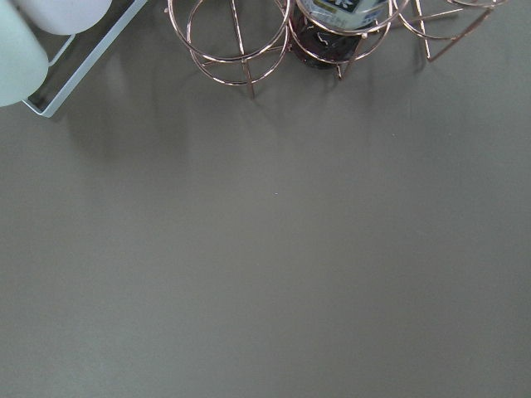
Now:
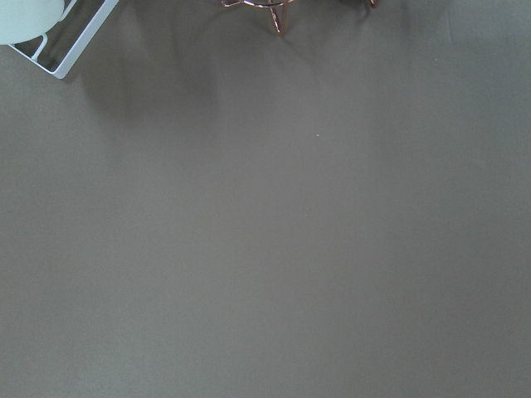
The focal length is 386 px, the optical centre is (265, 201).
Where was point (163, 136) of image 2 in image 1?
[137, 179]
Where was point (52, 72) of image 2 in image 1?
[41, 113]
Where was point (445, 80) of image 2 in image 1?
[399, 155]
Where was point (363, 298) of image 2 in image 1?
[301, 343]
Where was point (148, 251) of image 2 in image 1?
[114, 281]
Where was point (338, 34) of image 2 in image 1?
[306, 101]
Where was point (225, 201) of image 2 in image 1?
[186, 244]
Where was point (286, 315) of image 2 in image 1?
[231, 350]
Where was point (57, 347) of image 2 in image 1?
[29, 354]
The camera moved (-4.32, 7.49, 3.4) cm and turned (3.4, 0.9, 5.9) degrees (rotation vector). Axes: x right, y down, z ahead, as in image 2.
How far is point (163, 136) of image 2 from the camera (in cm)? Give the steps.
In image 1: (137, 179)
Lens distortion: small
With the camera's turn undone = (137, 179) rotated by (-3.4, -0.9, -5.9) degrees = (130, 215)
Parallax in y = 215 - 136 = 79 px
Pixels from centre = 215 - 201 = 14 px
Depth = (focal length · move down - pixels from centre · move ahead) / parallax = (386 · 7.49 - 14 · 3.4) / 79 = (2891.14 - 47.6) / 79 = 2843.54 / 79 = 36.0 cm
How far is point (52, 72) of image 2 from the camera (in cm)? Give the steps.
In image 1: (41, 113)
Lens distortion: small
With the camera's turn undone = (41, 113) rotated by (-3.4, -0.9, -5.9) degrees = (28, 160)
Parallax in y = 160 - 72 = 88 px
Pixels from centre = 160 - 201 = -41 px
Depth = (focal length · move down - pixels from centre · move ahead) / parallax = (386 · 7.49 - (-41) · 3.4) / 88 = (2891.14 - (-139.4)) / 88 = 3030.54 / 88 = 34.4 cm
